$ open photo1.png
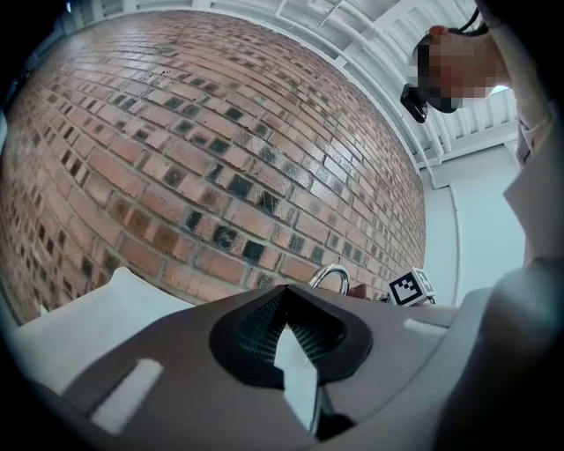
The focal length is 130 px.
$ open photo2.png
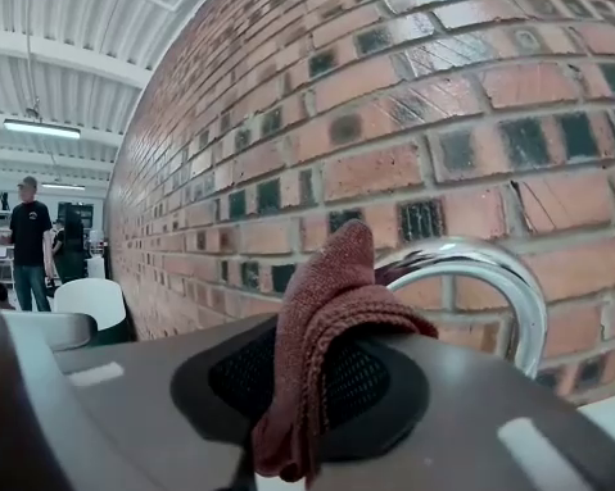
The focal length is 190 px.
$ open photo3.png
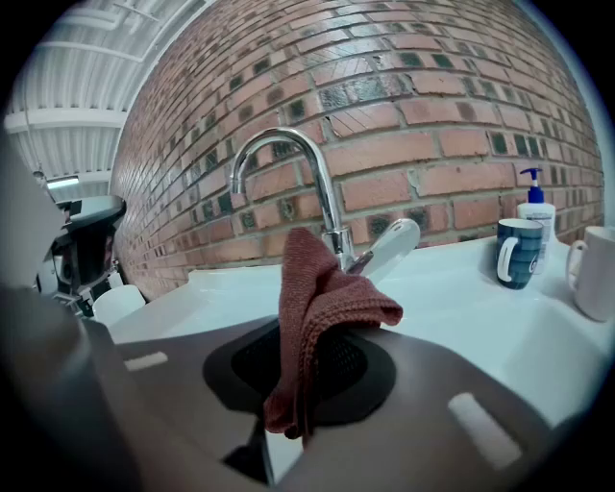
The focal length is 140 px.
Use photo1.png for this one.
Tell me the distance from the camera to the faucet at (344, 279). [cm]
About 31.2 centimetres from the camera.
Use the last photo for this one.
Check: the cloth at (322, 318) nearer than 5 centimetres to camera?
No.
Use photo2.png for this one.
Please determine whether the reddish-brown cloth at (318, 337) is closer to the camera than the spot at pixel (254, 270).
Yes.
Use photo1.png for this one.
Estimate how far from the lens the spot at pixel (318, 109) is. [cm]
It's 45.2 centimetres away.
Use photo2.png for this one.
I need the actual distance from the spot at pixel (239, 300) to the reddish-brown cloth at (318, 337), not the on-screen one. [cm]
Looks like 29.6 centimetres.
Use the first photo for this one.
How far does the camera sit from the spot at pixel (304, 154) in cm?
39.2 centimetres, roughly.
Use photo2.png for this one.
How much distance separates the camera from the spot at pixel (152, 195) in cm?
Roughly 65.9 centimetres.
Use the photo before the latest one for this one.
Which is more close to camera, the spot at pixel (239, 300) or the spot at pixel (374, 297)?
The spot at pixel (374, 297).
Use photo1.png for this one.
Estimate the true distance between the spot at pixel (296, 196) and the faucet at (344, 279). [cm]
About 25.7 centimetres, straight-line.
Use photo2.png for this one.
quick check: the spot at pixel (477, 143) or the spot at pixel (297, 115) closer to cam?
The closer one is the spot at pixel (477, 143).
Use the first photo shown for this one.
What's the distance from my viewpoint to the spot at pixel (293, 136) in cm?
It's about 38.2 centimetres away.
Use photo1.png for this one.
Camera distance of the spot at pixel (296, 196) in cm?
I'd estimate 36.6 centimetres.
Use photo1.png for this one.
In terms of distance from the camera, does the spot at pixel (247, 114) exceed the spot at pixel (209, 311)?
Yes.
